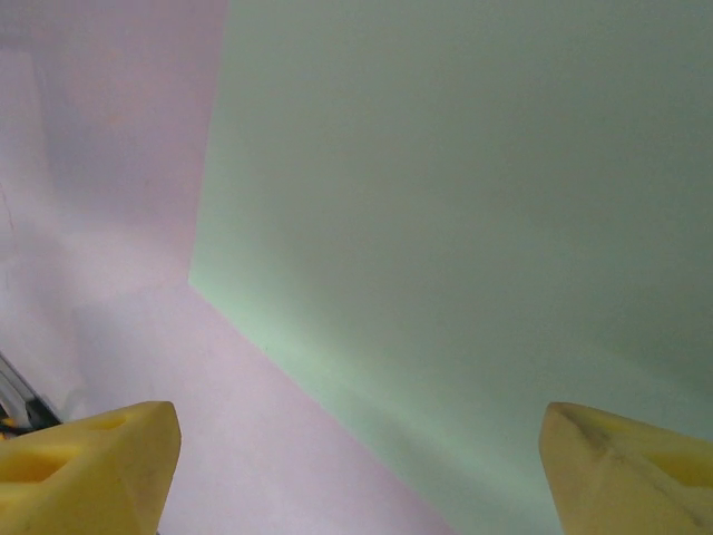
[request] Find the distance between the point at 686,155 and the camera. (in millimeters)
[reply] I'd say 88 millimeters.
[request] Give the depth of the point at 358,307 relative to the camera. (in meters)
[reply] Roughly 0.154 meters.
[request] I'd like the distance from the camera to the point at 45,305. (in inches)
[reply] 14.6 inches or so.
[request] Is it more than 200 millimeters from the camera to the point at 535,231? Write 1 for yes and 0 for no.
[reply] 0
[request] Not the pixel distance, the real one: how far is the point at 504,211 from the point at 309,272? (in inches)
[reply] About 3.0 inches.
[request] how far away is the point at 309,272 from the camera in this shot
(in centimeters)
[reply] The camera is 16.4 centimeters from the point at 309,272.
